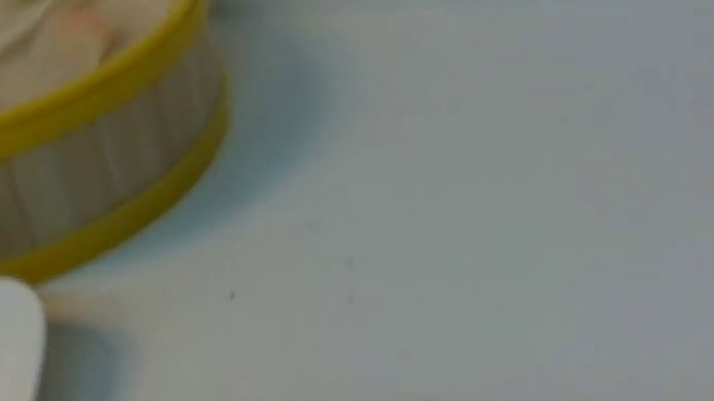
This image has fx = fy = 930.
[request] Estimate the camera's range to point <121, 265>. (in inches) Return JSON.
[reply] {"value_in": 15.7}
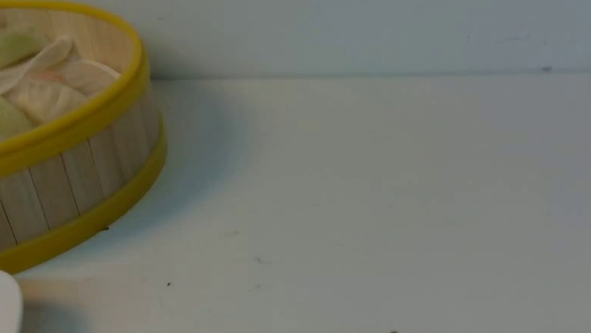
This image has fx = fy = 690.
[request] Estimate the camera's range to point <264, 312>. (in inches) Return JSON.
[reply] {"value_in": 13.6}
